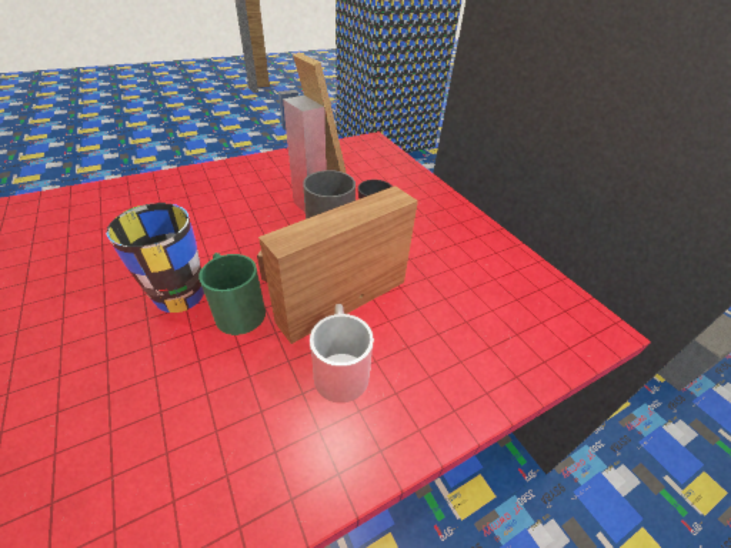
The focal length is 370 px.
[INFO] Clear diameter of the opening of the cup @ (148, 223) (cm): 8.4
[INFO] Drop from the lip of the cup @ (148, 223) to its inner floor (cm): 11.9
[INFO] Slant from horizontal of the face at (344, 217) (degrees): 0
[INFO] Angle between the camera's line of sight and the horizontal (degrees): 43
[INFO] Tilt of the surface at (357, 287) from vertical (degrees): 1
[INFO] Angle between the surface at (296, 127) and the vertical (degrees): 0
